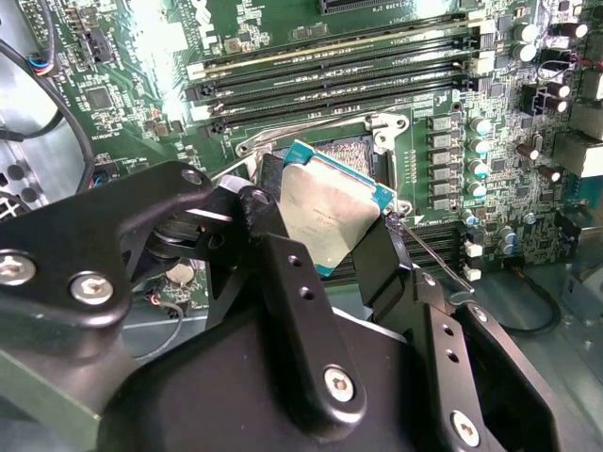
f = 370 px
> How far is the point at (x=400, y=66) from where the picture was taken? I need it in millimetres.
199 millimetres.
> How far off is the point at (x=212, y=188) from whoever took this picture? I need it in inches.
4.2 inches.
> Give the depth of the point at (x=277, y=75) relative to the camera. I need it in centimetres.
20.2 centimetres.
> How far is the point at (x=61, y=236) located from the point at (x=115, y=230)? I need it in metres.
0.010 metres.
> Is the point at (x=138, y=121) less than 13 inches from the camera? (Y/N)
Y.
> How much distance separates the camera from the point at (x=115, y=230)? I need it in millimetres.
76 millimetres.
